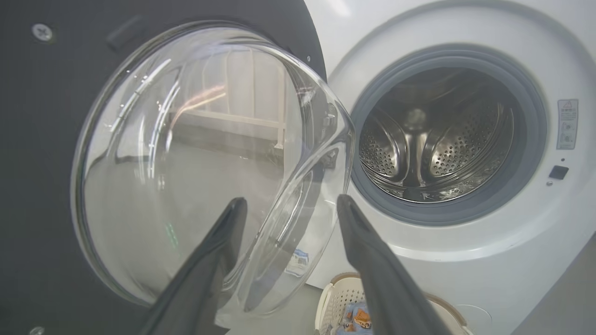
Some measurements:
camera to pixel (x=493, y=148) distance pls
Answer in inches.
It's roughly 15.5 in from the lens.

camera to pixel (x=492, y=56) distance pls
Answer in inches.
It's roughly 12.7 in from the lens.

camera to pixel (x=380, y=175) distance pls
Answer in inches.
It's roughly 20.4 in from the lens.

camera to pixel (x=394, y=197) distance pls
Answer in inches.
It's roughly 19.6 in from the lens.

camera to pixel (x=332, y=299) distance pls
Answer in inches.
It's roughly 20.1 in from the lens.

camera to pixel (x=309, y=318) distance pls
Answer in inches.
It's roughly 21.9 in from the lens.

